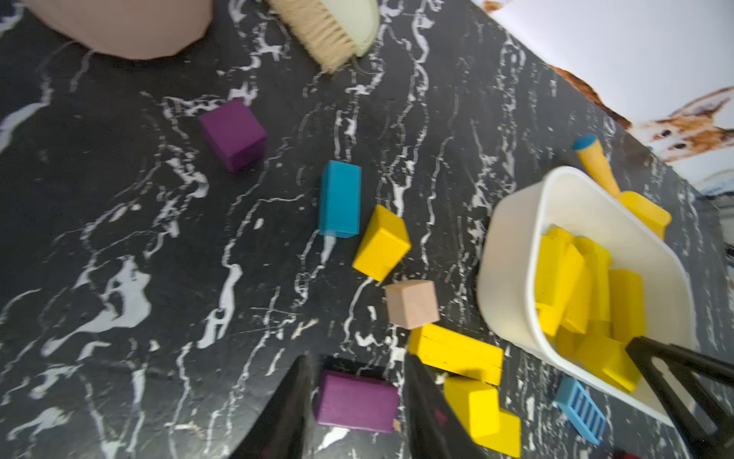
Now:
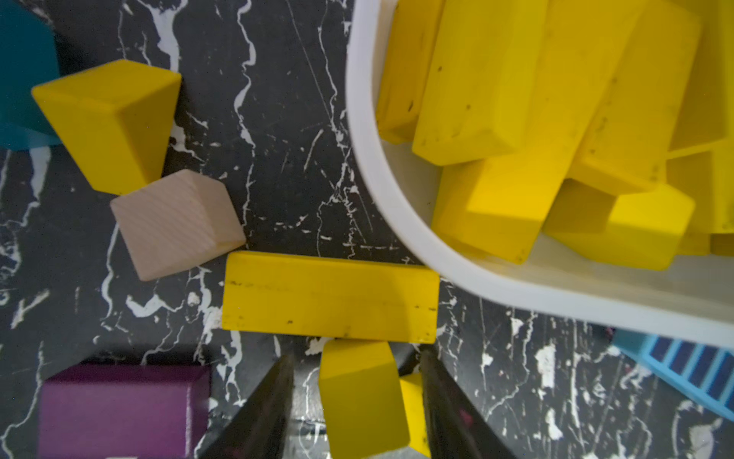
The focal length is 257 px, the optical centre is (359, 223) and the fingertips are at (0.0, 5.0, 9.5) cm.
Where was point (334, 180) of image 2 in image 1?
[456, 291]
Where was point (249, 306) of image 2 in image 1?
[430, 351]
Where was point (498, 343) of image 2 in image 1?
[513, 392]
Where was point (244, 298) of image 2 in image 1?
[428, 345]
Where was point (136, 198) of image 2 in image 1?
[412, 289]
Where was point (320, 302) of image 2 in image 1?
[459, 355]
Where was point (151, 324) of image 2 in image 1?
[365, 351]
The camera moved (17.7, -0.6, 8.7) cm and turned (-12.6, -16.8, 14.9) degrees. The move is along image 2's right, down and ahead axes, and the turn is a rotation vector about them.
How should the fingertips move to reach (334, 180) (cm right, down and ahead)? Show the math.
Match in image 1: (456, 291)
Lens distortion: small
With the camera's turn undone = (456, 291) rotated by (12.6, 16.8, -14.9) degrees = (561, 198)
Parallax in x = 561 - 334 = 227 px
Pixels from centre = 561 - 359 = 202 px
Depth = (focal length * move right - pixels from centre * move ahead) / parallax = (257 * 17.7 - 202 * 8.7) / 227 = (4548.9 - 1757.4) / 227 = 2791.5 / 227 = 12.3 cm
Right of the camera ~ -1.2 cm
Down from the camera ~ -1.9 cm
Offset = (right, down, depth) - fingertips = (-1.2, -1.9, 12.3) - (0.0, 5.0, 9.5) = (-1.2, -6.9, 2.8) cm
Between the fingers? no
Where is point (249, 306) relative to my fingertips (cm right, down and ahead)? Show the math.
Match in image 1: (430, 351)
Lens distortion: small
With the camera's turn undone = (430, 351) rotated by (12.6, 16.8, -14.9) degrees = (538, 267)
Parallax in x = 538 - 249 = 289 px
Pixels from centre = 538 - 359 = 179 px
Depth = (focal length * move right - pixels from centre * move ahead) / parallax = (257 * 17.7 - 179 * 8.7) / 289 = (4548.9 - 1557.3) / 289 = 2991.6 / 289 = 10.4 cm
Right of the camera ~ -4.4 cm
Down from the camera ~ 3.1 cm
Offset = (right, down, depth) - fingertips = (-4.4, 3.1, 10.4) - (0.0, 5.0, 9.5) = (-4.4, -1.9, 0.9) cm
Between the fingers? no
